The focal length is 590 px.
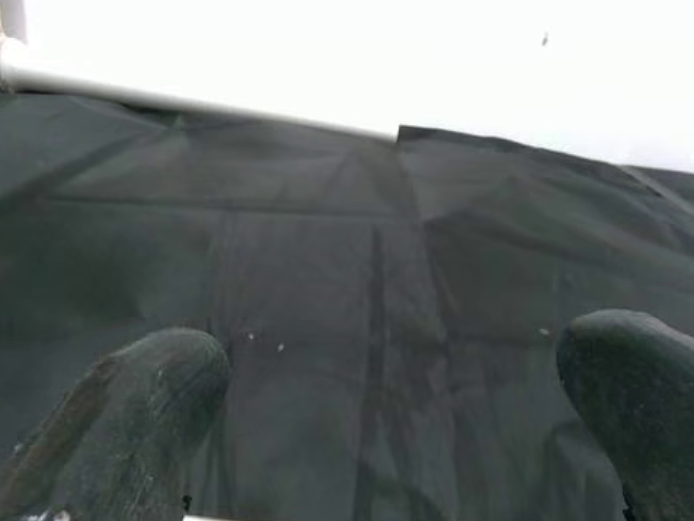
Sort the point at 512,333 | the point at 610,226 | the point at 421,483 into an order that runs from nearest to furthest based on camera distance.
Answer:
the point at 421,483 → the point at 512,333 → the point at 610,226

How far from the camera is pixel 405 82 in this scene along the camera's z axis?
0.596 meters

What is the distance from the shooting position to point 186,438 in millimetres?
83

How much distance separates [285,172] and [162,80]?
19.4 cm

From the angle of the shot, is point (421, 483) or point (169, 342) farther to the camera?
point (421, 483)

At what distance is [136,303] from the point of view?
29.7 centimetres

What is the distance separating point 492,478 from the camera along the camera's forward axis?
227 millimetres

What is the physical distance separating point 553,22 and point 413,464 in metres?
0.498

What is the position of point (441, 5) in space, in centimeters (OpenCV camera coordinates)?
(9.0, -24.2, 57.0)

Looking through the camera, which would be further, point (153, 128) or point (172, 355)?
point (153, 128)

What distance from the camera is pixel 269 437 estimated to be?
0.742 feet

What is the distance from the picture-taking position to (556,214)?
493 mm

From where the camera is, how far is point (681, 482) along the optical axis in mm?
70

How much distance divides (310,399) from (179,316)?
0.086m

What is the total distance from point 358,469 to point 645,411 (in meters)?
0.157

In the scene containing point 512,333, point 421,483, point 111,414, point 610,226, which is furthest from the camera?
point 610,226

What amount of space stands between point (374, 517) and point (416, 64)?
0.485m

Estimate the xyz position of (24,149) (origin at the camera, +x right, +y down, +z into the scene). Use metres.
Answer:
(-0.248, -0.085, 0.454)

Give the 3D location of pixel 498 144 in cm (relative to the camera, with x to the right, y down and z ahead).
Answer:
(15.9, -12.1, 62.4)

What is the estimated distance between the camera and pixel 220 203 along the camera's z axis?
1.379ft

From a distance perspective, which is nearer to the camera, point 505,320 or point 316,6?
point 505,320

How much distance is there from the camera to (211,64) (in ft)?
1.909

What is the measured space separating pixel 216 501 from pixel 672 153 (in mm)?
604
